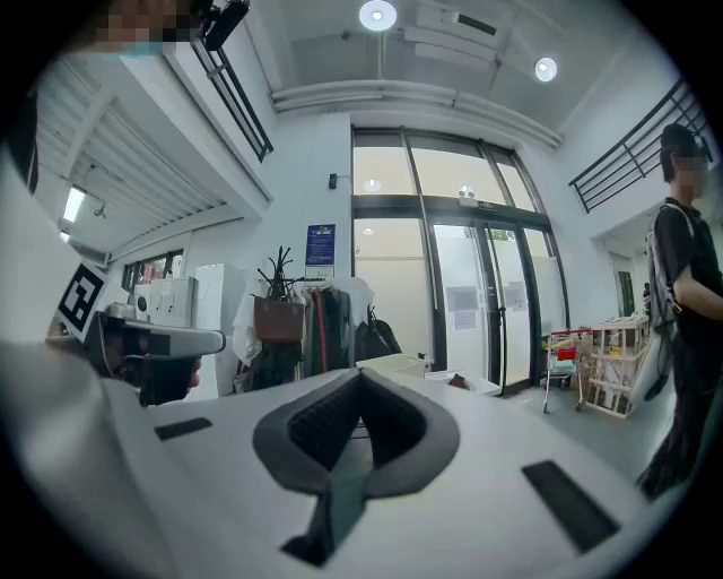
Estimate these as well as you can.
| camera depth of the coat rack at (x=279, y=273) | 47.5 in |
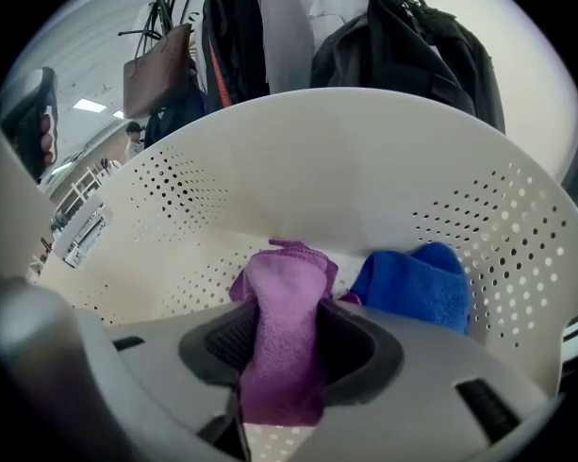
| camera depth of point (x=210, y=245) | 7.1 in |
